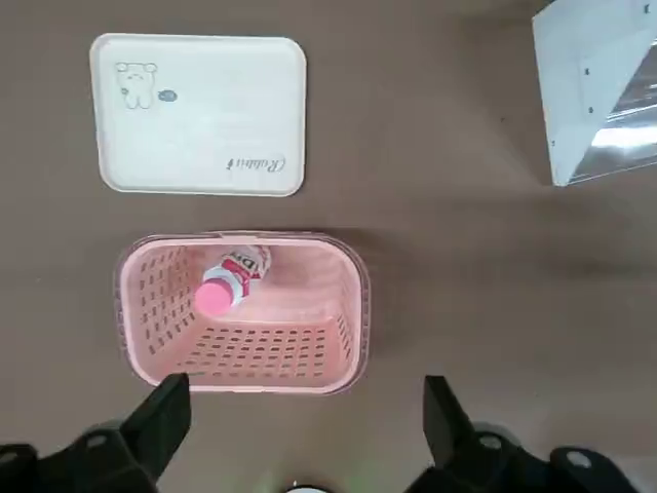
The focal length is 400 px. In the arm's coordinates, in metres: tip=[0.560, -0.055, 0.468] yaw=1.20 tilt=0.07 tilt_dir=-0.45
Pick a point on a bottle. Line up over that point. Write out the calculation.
Bottle: pixel (229, 281)
Going straight down, the gripper lands at: (328, 245)
Gap right in the image ≈ -0.112 m
Gap up in the image ≈ -0.038 m
Image right, in the arm's axes = (cos(yaw), sin(yaw)) = (cos(1.20), sin(1.20)) = (0.362, 0.932)
Image up, in the arm's axes = (-sin(yaw), cos(yaw)) = (-0.932, 0.362)
Move = gap right · image right + gap up · image up = -0.112 · (0.362, 0.932) + (-0.038) · (-0.932, 0.362) = (-0.005, -0.118) m
Goal = tip + move = (0.560, -0.055) + (-0.005, -0.118) = (0.555, -0.173) m
Distance to move = √((-0.005)² + (-0.118)²) = 0.118 m
Lined up to begin with (within 0.02 m)? 0.118 ≥ 0.02, so no
